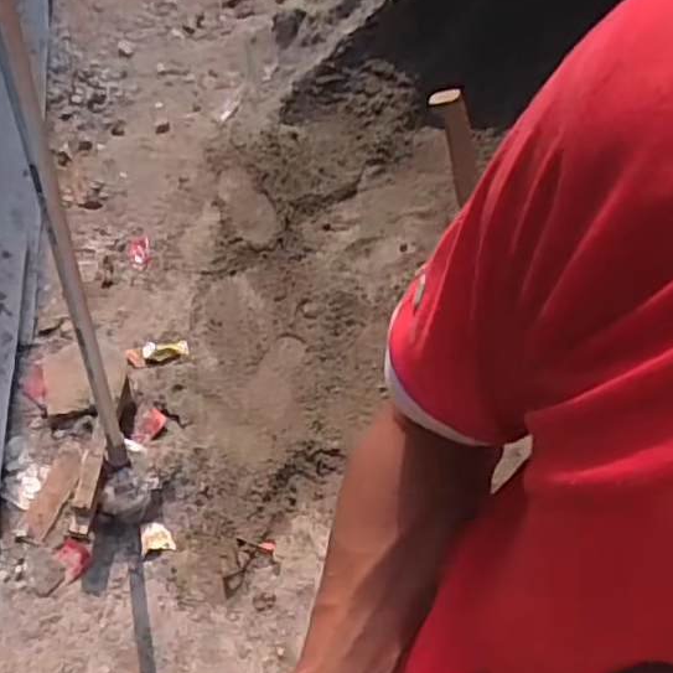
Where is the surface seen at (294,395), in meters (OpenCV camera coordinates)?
(-0.093, 0.127, 1.560)

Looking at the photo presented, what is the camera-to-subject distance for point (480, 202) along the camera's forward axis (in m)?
0.303

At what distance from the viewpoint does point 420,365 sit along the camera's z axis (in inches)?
14.25

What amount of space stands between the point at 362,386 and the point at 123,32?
120.2 centimetres

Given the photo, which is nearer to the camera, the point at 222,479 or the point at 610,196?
the point at 610,196

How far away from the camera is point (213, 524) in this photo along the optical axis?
140.1 centimetres

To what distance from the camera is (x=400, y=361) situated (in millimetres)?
390

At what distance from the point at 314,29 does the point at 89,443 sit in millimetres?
1160

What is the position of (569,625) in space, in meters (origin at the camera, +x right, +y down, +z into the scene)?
(0.079, 0.101, 0.270)

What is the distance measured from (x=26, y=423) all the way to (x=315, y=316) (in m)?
0.658

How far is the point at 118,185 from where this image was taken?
6.319 feet

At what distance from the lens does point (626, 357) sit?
245 millimetres

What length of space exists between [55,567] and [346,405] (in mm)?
658

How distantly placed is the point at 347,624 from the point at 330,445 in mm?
1059

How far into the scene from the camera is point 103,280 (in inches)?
69.46

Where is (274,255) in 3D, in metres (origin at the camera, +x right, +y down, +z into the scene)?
(-0.151, -0.171, 1.771)

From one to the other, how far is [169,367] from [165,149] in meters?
0.648

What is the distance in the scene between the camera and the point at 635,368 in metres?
0.237

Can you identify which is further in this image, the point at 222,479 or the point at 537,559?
the point at 222,479

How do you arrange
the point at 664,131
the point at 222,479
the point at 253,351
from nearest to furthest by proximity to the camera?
the point at 664,131 < the point at 222,479 < the point at 253,351

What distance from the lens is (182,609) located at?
4.346 ft

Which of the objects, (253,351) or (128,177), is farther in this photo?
(128,177)

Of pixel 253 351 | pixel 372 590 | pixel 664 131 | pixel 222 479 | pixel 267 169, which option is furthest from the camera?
pixel 267 169
